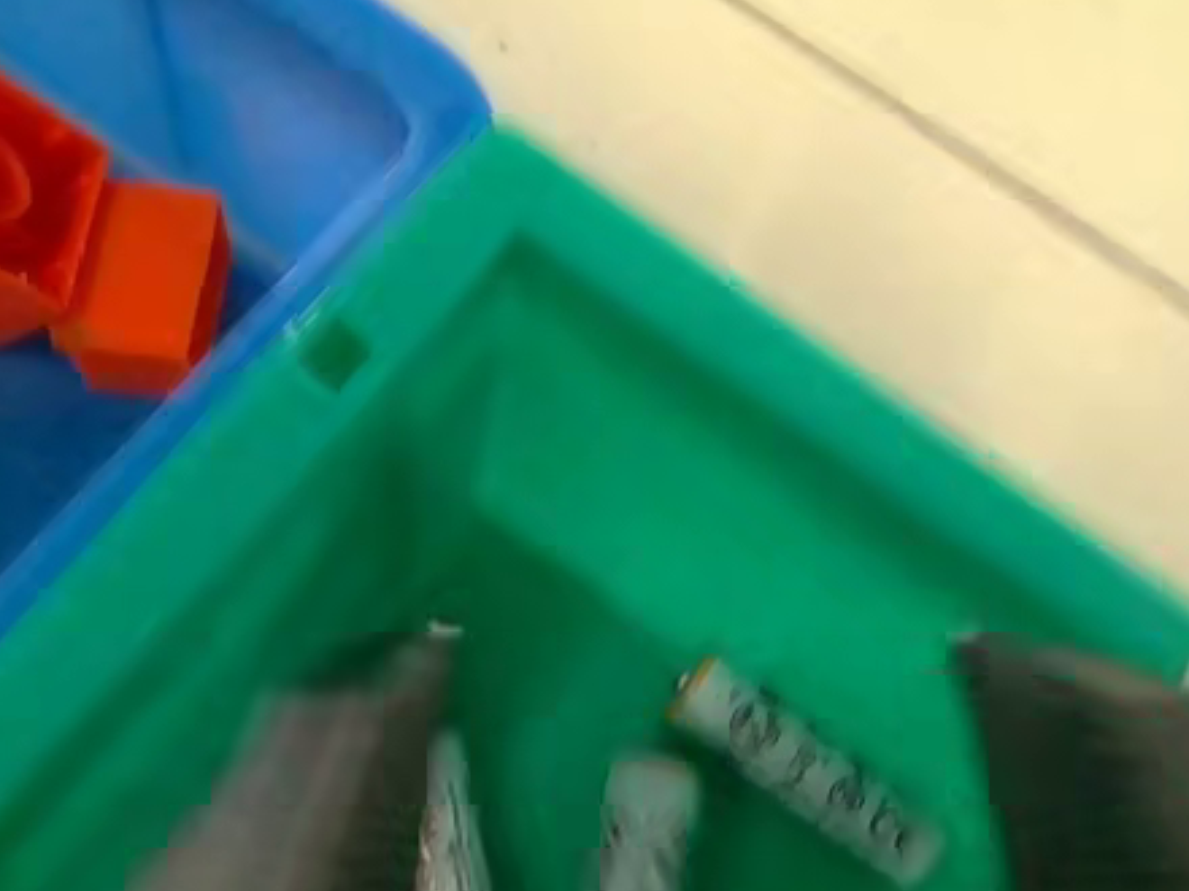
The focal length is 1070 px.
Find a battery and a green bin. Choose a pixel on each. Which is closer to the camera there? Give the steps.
Battery: at (822, 784), depth ≈ 17.7 cm
Green bin: at (709, 441), depth ≈ 13.1 cm
Depths: 13.1 < 17.7
Closer: green bin
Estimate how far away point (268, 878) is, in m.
0.06
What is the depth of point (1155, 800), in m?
0.07
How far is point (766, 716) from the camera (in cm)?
17.7
